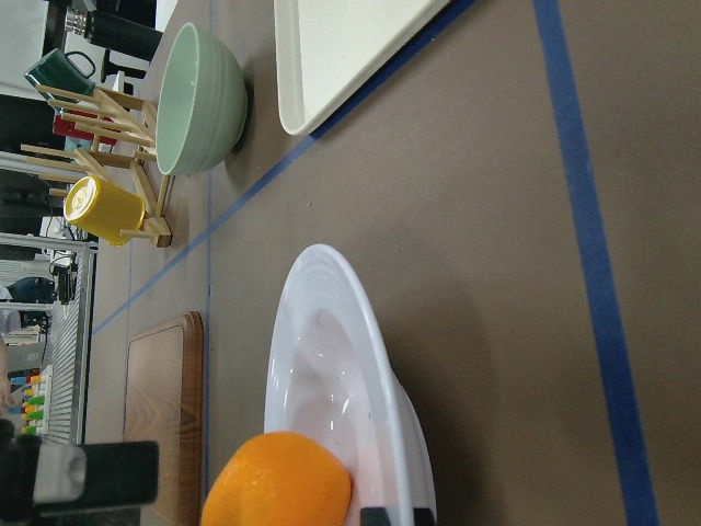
[request] distance from camera to point 634,149?
[reply] Judging by eye, point 634,149 is 16.4 cm from the camera.
[request] Which one is more in the foreground, point 608,292 or point 282,457?
[reply] Depth-wise, of point 608,292 and point 282,457, the nearer is point 608,292.
[request] How far away from the viewer does point 245,479 sit?
[reply] Point 245,479 appears at a camera distance of 22.5 cm.
[request] Say how far point 282,457 is from point 245,479.
[reply] The actual distance between point 282,457 and point 245,479 is close to 1.8 cm.
[request] What's the z-distance of point 620,464 from the camera?
[reply] The depth of point 620,464 is 15.8 cm.
[request] distance from camera to point 162,343?
[reply] The camera is separated from point 162,343 by 57.6 cm.
